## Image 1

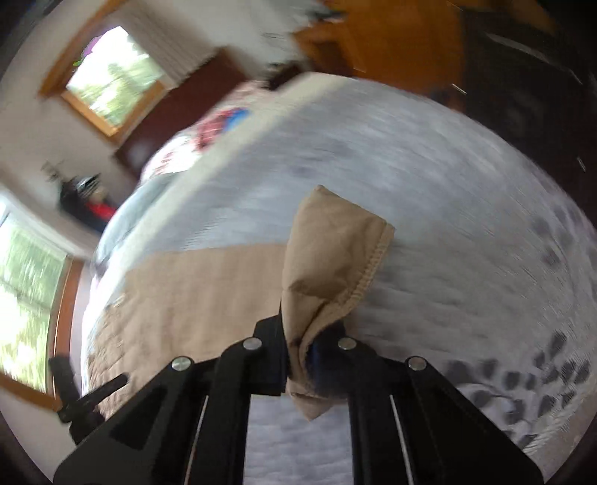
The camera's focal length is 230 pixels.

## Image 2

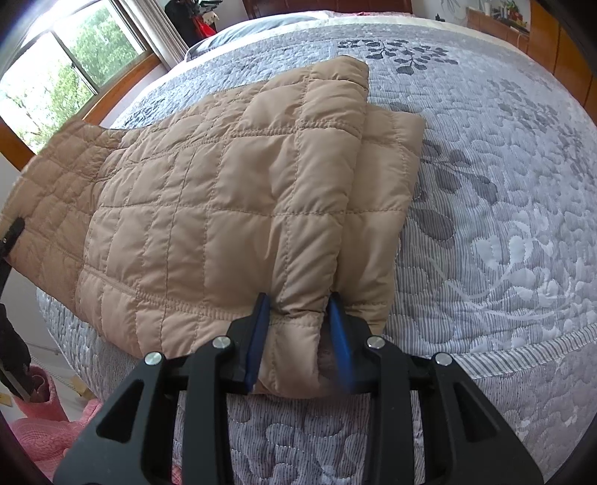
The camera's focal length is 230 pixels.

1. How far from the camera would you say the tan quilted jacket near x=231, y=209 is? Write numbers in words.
One hundred twenty-three millimetres
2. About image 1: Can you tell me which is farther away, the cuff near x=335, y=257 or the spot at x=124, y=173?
The spot at x=124, y=173
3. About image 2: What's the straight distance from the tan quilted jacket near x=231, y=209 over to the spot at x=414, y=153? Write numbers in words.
One hundred eighteen millimetres
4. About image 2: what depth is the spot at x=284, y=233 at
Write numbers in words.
One hundred fourteen millimetres
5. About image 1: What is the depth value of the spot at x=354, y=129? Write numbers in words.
Three hundred one millimetres
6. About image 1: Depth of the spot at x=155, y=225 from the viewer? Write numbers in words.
Five hundred twenty-five millimetres
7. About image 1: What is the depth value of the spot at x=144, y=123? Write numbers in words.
One thousand eight hundred twenty-one millimetres
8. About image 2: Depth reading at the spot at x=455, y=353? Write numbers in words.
Ninety-seven millimetres
